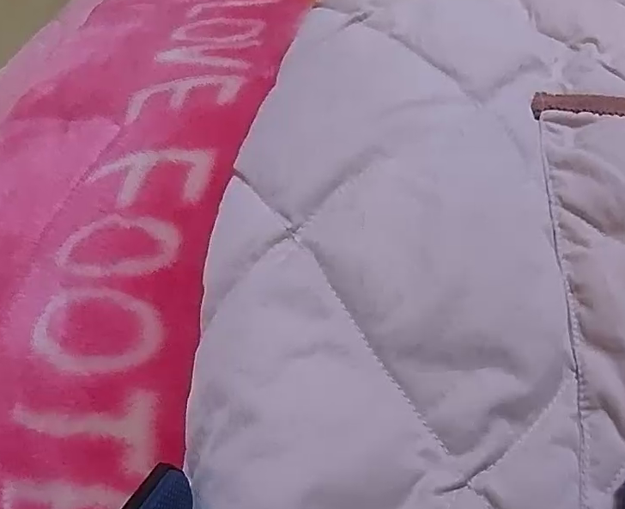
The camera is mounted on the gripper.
Query: Is the bright pink blanket near x=3, y=329 nearer than 40 centimeters to the camera or not? Return a boolean.
Result: true
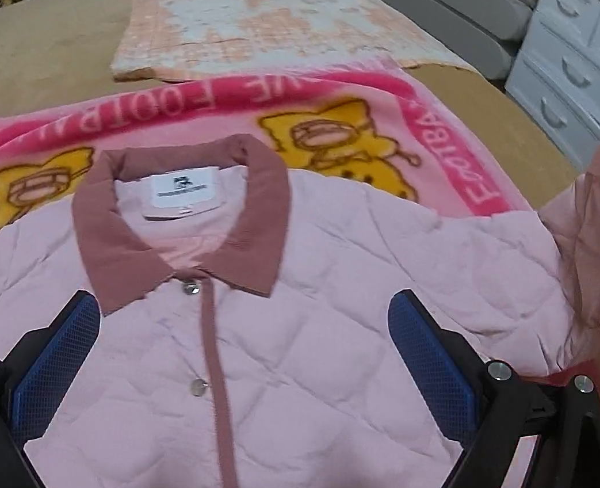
Query: Is the surface at x=201, y=14 nearer than 50 centimeters to the camera or not? Return a boolean.
Result: false
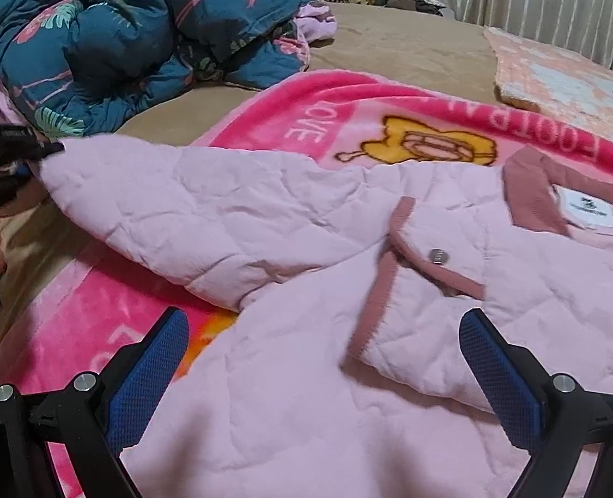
Query: Is the bright pink printed blanket near x=437, y=112 nearer than 70 centimeters to the camera or not? Return a boolean.
Result: true
